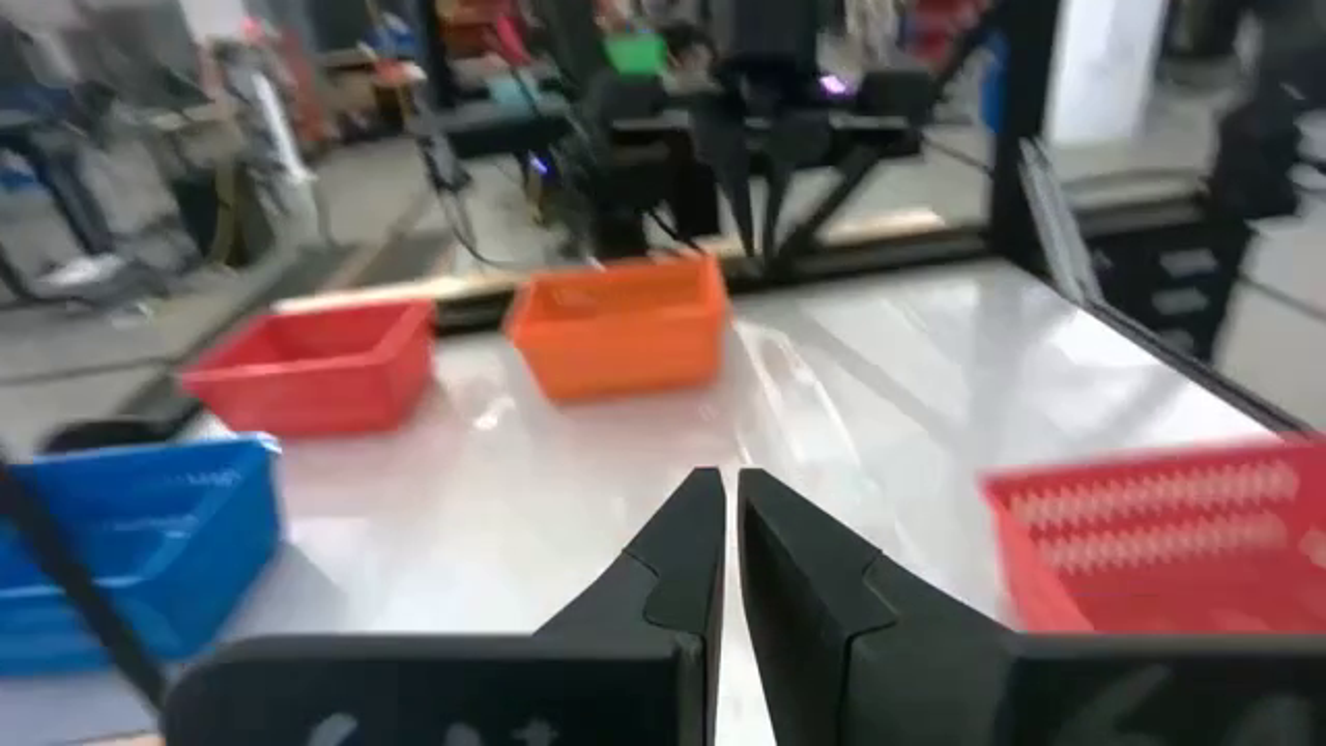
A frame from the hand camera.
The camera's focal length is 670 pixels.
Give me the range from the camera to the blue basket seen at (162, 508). 38.7 cm.
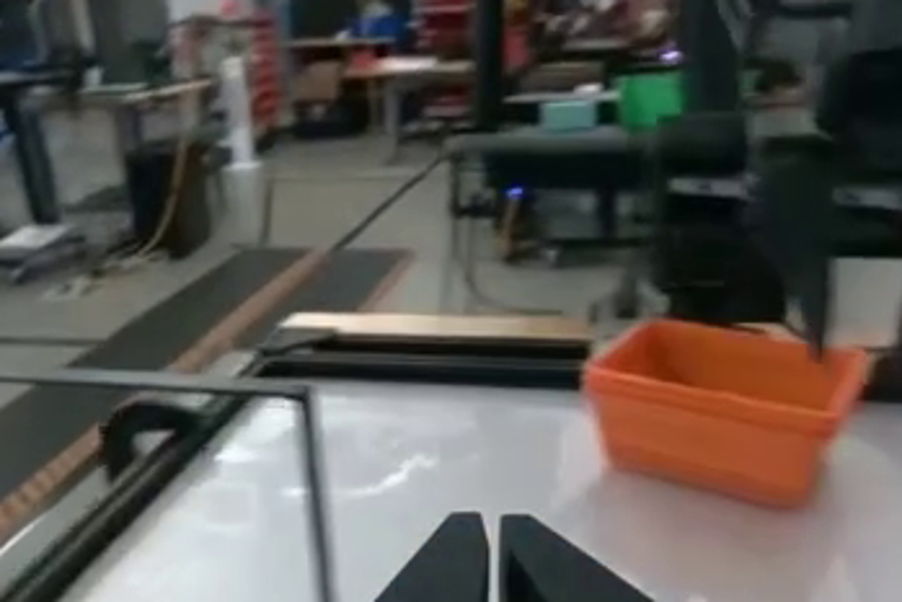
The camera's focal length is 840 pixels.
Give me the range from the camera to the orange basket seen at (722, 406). 49.4 cm.
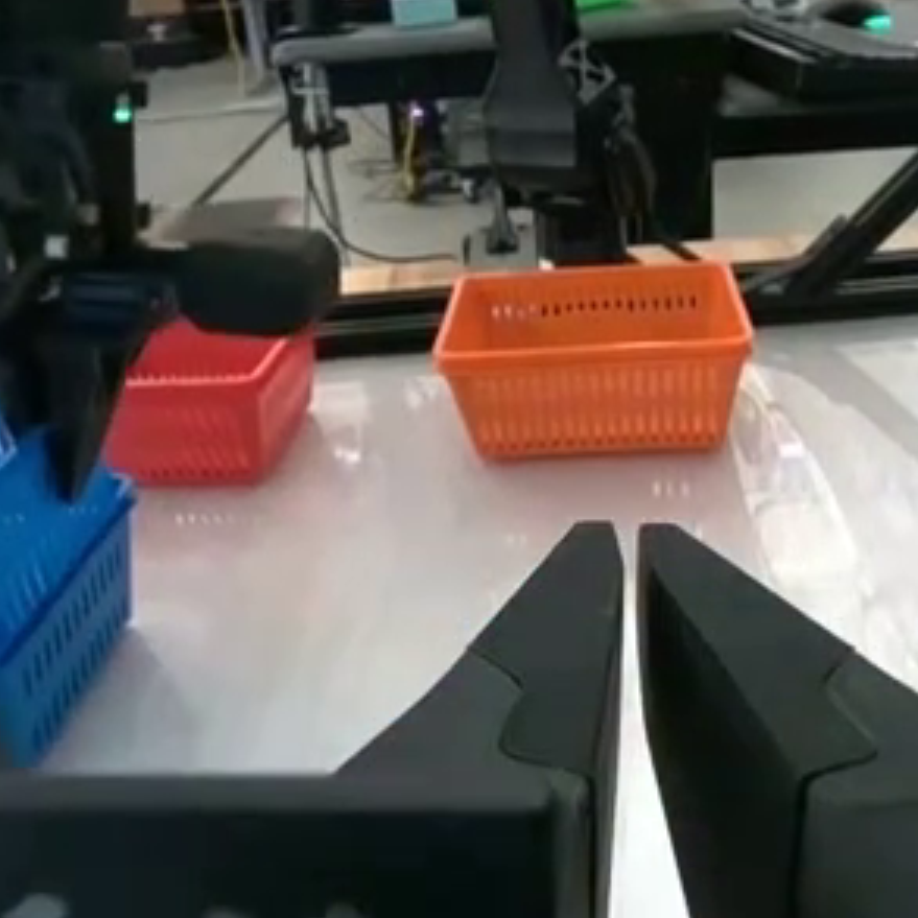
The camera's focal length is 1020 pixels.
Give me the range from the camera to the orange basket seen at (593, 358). 47.9 cm.
